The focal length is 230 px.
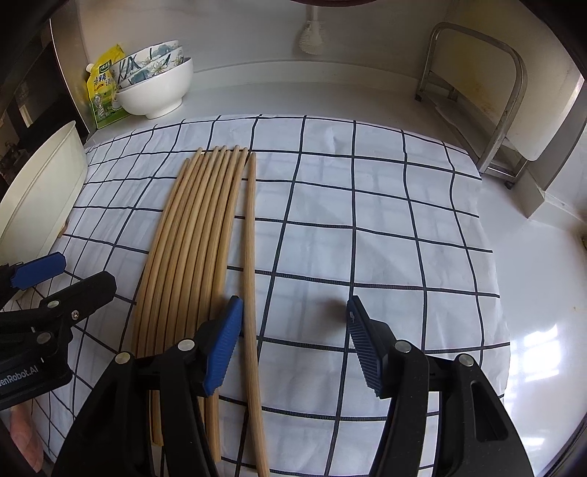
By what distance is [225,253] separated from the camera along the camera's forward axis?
138 millimetres

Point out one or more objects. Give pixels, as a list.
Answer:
- metal rack (488, 109)

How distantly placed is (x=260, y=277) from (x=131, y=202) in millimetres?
150

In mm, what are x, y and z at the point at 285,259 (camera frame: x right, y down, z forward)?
(-5, 5, 139)

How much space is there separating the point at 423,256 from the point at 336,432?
12.2 centimetres

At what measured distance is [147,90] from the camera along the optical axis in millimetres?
201

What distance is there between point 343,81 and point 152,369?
42.5 centimetres

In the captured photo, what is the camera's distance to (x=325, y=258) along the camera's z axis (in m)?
0.139

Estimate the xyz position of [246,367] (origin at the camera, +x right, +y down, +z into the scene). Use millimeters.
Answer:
(-26, 62, 107)

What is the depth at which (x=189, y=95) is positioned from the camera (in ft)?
0.998

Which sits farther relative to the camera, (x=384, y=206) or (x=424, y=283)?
(x=384, y=206)

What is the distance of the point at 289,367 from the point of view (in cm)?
10.8

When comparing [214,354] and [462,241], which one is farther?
[462,241]

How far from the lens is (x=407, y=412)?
4.4 cm

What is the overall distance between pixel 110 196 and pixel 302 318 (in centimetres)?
23.1

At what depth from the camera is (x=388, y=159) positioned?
0.571ft

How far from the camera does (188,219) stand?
0.502ft

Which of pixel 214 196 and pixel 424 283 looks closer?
pixel 424 283
